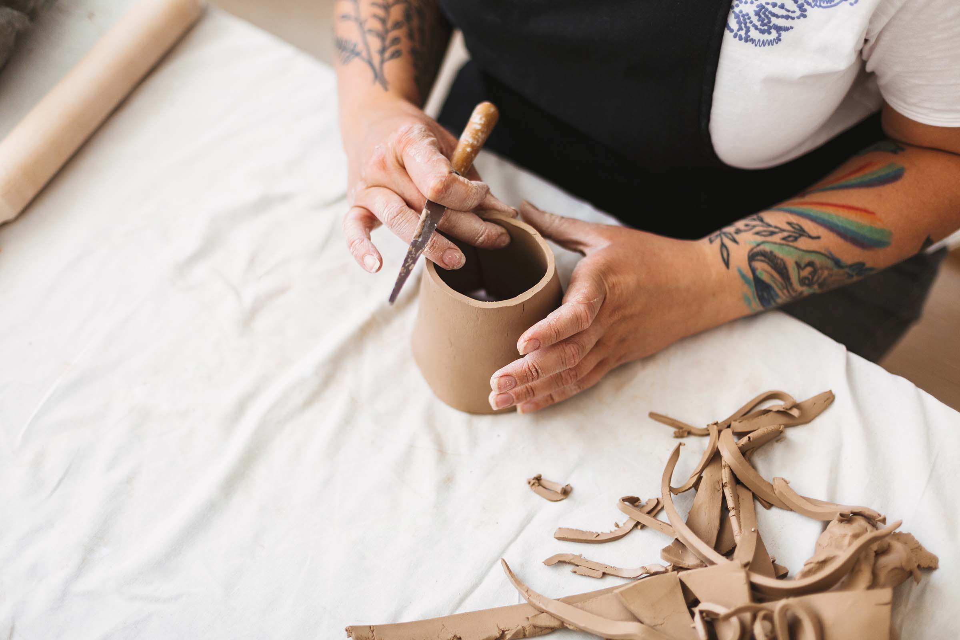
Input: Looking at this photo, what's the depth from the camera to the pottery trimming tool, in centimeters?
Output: 57.7 cm
